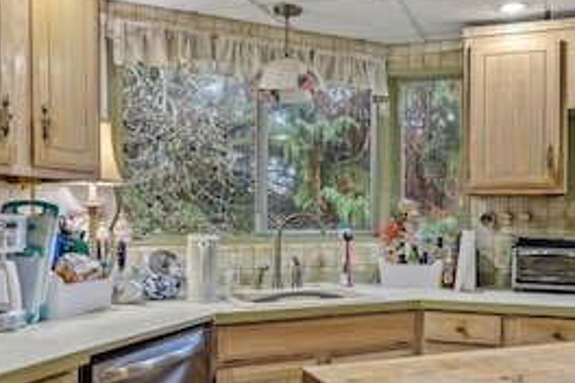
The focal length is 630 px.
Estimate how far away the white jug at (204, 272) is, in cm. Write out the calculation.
Endpoints: (202, 233), (202, 302)
Physical span ≈ 29.0 cm
Span in the image = 302 - 233 = 69 px
Distance = focal length · physical span / span in the image = 630 · 29.0 / 69 = 264.8 cm
